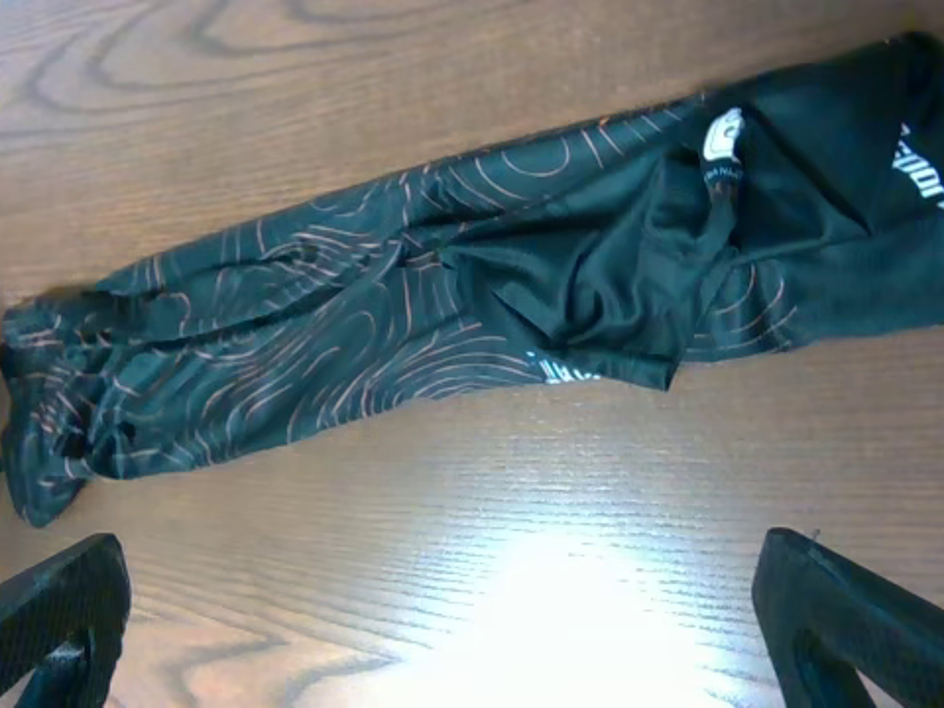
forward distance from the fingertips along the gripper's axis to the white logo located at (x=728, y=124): 22.8 cm.
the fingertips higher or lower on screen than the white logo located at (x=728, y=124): Lower.
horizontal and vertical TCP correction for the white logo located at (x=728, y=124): Right 12.9 cm, then up 4.6 cm.
